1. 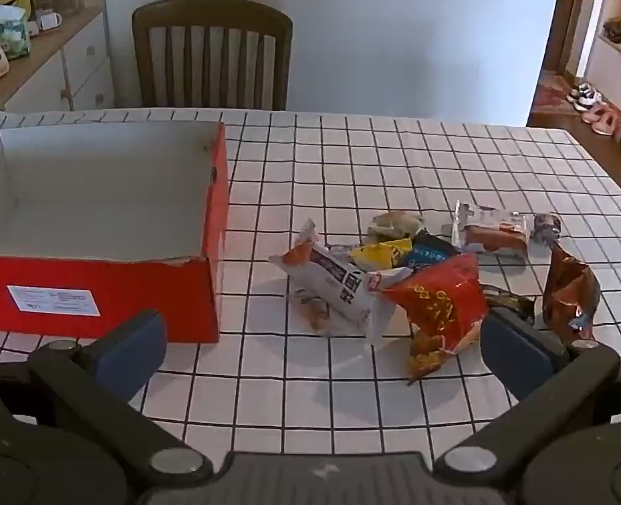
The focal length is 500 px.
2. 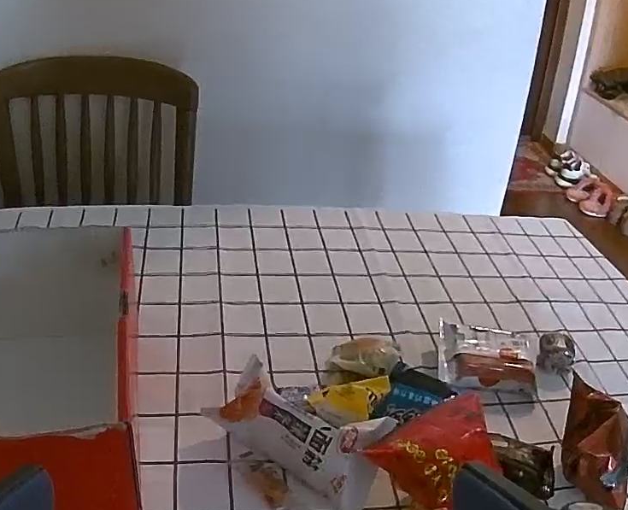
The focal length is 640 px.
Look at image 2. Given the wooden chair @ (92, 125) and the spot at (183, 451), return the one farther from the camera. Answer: The wooden chair @ (92, 125)
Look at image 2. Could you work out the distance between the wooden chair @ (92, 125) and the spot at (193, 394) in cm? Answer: 88.6 cm
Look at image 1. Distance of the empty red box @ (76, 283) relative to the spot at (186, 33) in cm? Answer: 101.8 cm
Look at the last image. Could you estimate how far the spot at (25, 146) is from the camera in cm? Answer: 119.3 cm
